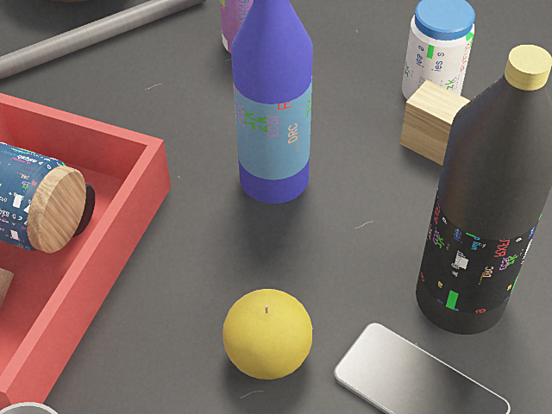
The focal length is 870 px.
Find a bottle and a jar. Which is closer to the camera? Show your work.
Bottle: at (489, 197), depth ~ 66.6 cm
Jar: at (438, 45), depth ~ 92.6 cm
Comparison: 66.6 < 92.6
Answer: bottle
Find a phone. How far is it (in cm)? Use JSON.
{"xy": [410, 379], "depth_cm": 78.9}
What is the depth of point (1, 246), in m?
0.89
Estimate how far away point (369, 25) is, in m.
1.10
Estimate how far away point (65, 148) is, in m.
0.94
